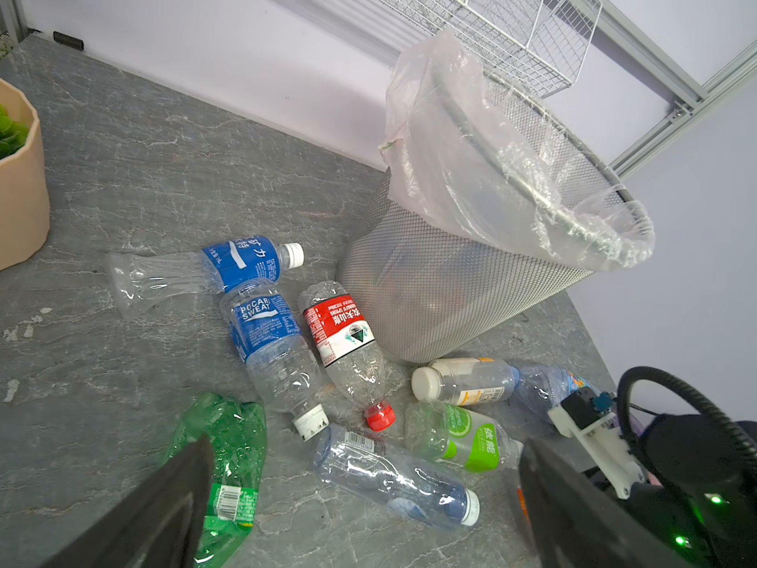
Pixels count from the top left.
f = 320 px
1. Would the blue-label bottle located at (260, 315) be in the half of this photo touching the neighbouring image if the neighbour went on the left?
yes
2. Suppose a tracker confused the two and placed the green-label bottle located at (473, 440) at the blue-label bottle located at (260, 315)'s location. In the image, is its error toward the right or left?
left
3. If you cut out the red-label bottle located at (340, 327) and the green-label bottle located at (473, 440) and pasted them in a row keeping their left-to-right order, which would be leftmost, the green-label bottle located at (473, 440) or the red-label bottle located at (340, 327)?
the red-label bottle
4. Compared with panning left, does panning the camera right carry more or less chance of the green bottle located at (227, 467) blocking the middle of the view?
less
